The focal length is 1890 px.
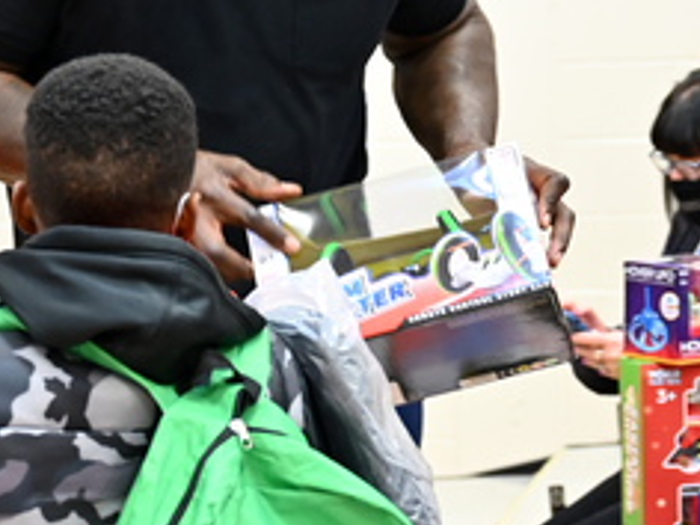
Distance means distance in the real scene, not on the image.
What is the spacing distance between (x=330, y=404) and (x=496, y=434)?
14.3ft

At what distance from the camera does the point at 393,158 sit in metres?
6.12

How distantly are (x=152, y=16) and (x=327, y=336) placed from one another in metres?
0.58

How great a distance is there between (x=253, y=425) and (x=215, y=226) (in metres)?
0.44

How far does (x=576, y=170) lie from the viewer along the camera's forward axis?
598 cm

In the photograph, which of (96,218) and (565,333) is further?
(565,333)

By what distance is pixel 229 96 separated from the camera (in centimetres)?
226

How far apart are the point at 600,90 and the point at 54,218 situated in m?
4.39

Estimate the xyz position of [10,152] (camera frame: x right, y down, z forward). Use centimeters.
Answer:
(-39, -13, 214)

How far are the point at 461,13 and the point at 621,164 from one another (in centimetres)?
350

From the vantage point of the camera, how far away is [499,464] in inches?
241

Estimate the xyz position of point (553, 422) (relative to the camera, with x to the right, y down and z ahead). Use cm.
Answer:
(65, 51, 608)

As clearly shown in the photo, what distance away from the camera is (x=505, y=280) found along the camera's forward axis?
2.06 meters

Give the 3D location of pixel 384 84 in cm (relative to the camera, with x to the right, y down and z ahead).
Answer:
(11, -57, 604)

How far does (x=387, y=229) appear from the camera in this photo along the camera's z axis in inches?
81.3

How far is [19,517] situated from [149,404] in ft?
0.48

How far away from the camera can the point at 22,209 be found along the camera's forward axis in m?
1.96

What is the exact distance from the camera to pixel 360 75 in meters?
2.39

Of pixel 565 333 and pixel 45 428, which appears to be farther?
pixel 565 333

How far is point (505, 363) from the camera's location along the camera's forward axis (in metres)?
2.12
